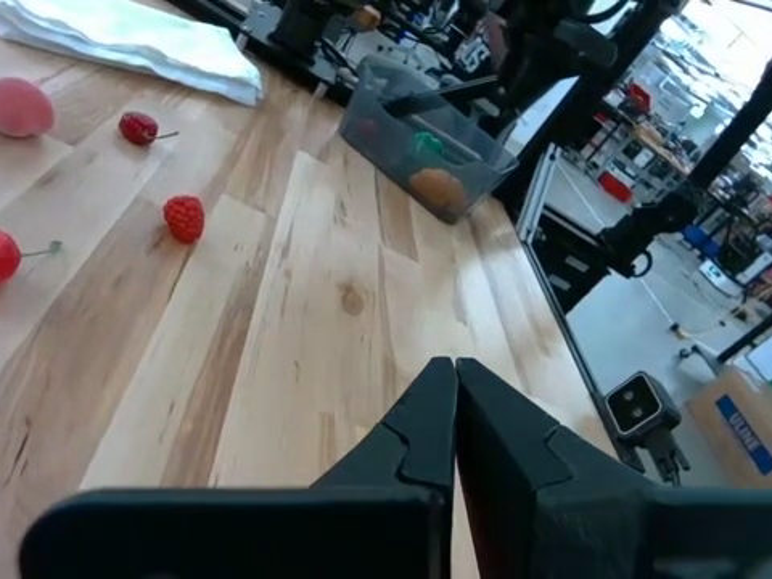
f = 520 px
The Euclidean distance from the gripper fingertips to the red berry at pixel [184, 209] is 25.9cm.
